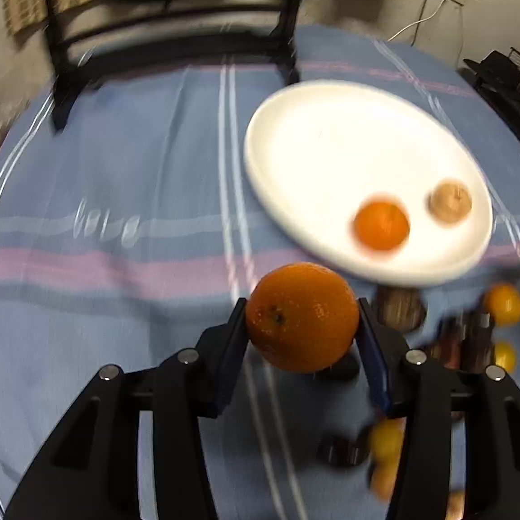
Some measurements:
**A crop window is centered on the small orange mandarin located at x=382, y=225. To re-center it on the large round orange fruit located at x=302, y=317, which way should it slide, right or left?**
Left.

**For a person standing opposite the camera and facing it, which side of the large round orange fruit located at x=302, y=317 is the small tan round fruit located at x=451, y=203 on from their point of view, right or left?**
Left.

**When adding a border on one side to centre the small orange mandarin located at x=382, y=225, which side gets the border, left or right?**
Right.

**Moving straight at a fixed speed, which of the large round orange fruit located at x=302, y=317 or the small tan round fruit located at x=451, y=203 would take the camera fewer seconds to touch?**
The large round orange fruit.

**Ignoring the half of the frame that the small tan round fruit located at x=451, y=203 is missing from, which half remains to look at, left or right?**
Right.

